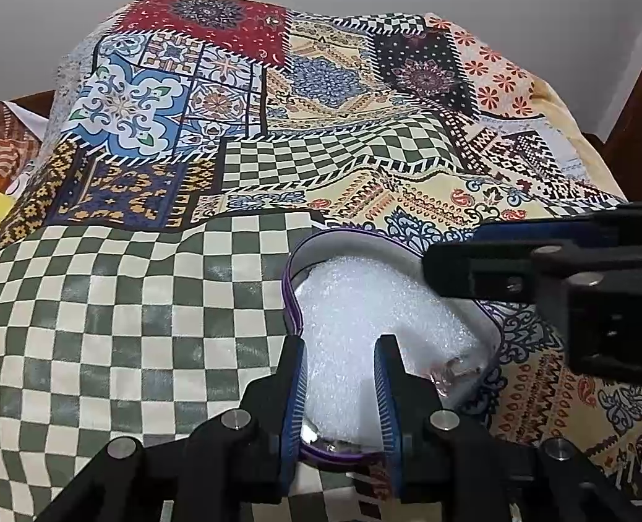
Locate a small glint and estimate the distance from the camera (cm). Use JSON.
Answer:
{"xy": [311, 435], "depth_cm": 13.3}

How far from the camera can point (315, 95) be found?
0.44 meters

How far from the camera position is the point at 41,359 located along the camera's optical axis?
0.437ft

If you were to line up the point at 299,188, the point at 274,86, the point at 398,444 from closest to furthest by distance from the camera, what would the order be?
the point at 398,444
the point at 299,188
the point at 274,86

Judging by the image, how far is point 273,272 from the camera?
189mm

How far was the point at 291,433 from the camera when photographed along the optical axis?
7.9 centimetres

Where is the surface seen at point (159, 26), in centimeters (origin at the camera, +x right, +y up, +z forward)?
(-20.3, 28.5, 37.2)

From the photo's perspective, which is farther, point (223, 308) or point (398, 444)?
point (223, 308)

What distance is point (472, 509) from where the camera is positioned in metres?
0.05

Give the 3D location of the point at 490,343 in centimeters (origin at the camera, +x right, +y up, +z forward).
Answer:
(7.2, -3.6, 14.9)

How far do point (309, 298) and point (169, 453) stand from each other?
0.10 metres

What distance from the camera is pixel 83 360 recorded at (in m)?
0.14

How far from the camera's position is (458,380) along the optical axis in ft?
0.46

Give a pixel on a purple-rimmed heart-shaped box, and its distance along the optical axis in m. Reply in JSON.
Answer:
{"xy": [299, 262], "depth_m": 0.168}

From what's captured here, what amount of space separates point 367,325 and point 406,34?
22.55 inches

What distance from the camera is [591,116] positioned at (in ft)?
5.27

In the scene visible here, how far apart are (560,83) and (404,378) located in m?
1.96

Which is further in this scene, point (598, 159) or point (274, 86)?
point (598, 159)
